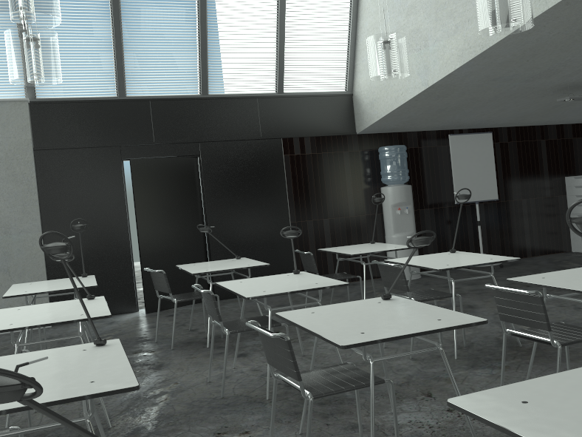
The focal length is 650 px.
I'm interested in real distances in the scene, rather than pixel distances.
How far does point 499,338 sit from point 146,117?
489cm

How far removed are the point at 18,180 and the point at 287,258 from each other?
3.31 m

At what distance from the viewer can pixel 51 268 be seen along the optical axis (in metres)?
7.62

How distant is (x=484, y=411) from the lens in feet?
5.75

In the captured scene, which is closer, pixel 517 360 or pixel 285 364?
pixel 285 364

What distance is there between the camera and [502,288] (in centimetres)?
337

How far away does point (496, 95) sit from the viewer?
7679 millimetres

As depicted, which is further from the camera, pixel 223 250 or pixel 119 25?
pixel 223 250

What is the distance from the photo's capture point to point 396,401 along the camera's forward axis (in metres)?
3.89

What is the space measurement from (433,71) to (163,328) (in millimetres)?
3881

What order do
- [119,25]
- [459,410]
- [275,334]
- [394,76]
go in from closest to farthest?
[459,410]
[275,334]
[394,76]
[119,25]

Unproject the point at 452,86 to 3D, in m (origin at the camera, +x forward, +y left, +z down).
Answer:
(7.09, -1.77, -1.45)

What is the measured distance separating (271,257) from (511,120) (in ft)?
13.0

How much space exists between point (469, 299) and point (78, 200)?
4.54m

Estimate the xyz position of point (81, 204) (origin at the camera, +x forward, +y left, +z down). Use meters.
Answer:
(7.70, 2.42, -0.17)

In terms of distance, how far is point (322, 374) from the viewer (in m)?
3.13

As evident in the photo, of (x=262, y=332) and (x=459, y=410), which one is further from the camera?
(x=262, y=332)

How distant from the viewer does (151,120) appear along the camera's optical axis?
794cm

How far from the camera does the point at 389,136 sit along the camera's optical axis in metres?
8.97

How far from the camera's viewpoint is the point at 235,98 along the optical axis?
326 inches

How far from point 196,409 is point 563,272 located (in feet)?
7.87

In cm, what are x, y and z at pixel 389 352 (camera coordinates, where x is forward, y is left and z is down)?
(501, -75, 102)

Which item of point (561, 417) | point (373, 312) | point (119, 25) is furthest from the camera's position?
point (119, 25)
